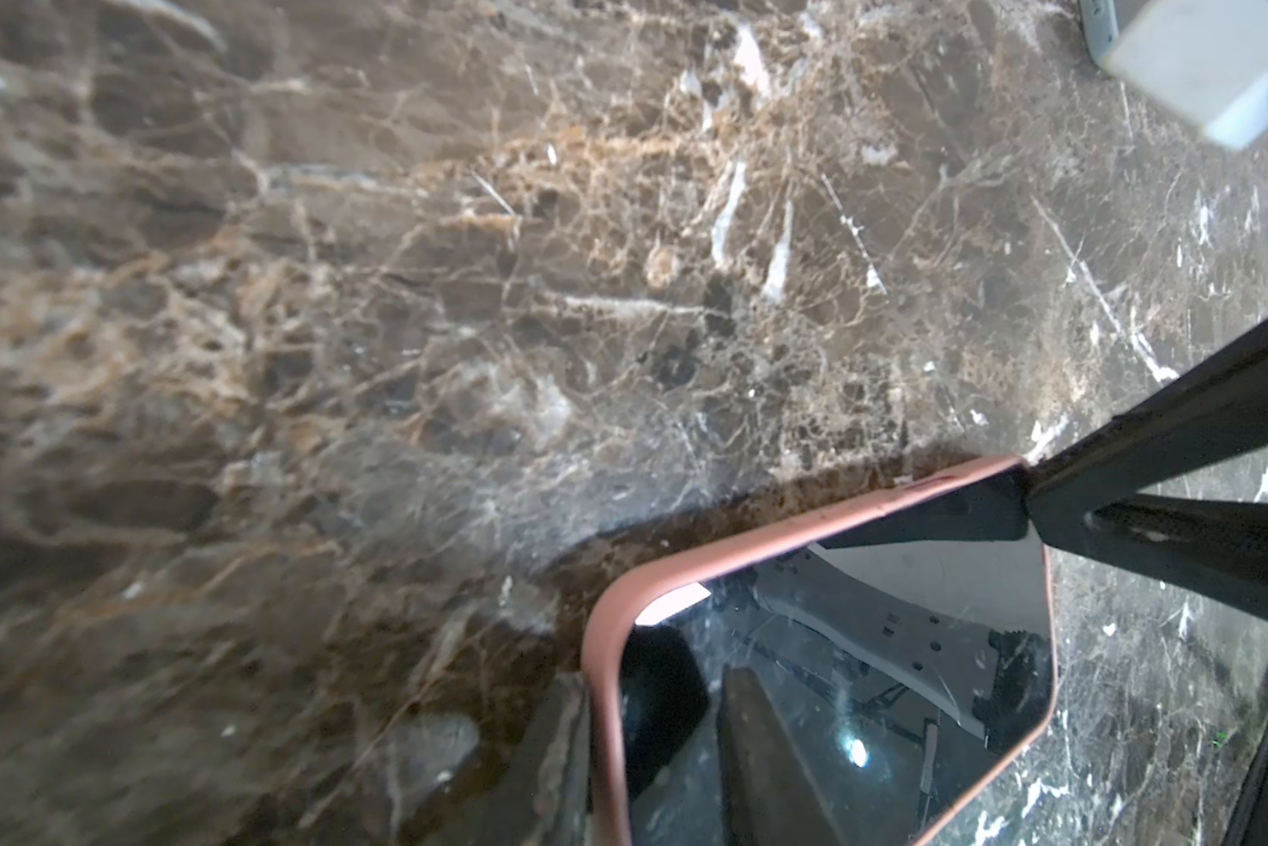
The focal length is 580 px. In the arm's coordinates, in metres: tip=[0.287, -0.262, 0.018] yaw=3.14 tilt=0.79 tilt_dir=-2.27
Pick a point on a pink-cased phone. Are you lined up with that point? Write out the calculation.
Pink-cased phone: pixel (749, 548)
Where the gripper would land if it went straight down: (649, 713)
Offset right in the image ≈ 0.022 m
Offset up in the image ≈ 0.023 m
Image right, in the arm's axes = (cos(yaw), sin(yaw)) = (cos(3.14), sin(3.14)) = (-1.000, 0.002)
Image up, in the arm's axes = (-sin(yaw), cos(yaw)) = (-0.002, -1.000)
Move = offset right * image right + offset up * image up = 0.022 * (-1.000, 0.002) + 0.023 * (-0.002, -1.000) = (-0.022, -0.023) m
Target = tip + move = (0.287, -0.262) + (-0.022, -0.023) = (0.265, -0.285) m
Length of the move = sqrt((-0.022)^2 + (-0.023)^2) = 0.032 m
Lined up (within 0.02 m)? 0.032 >= 0.02, so no
